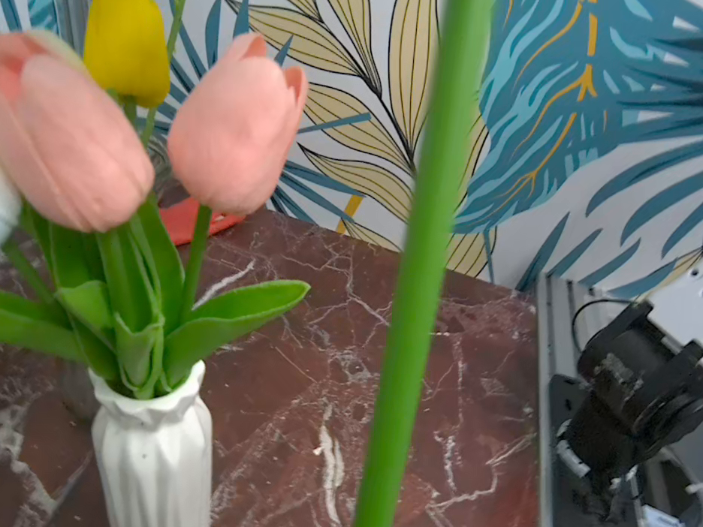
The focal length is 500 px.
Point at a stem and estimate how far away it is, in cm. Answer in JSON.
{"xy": [410, 281], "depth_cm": 5.9}
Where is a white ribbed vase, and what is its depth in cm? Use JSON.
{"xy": [155, 482], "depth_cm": 25.7}
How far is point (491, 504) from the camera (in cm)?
44.2
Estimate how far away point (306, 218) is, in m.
0.81
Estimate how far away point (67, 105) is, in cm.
12.4
